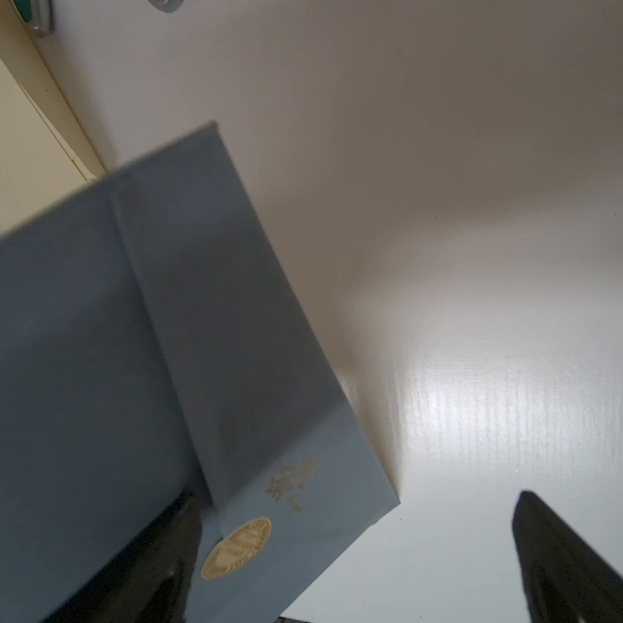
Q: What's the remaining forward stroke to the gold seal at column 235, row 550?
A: That'd be 1.3 centimetres.
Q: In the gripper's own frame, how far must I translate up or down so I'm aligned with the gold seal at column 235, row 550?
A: The gripper should go 3.6 centimetres down.
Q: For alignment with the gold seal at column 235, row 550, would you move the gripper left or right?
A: Left, I think.
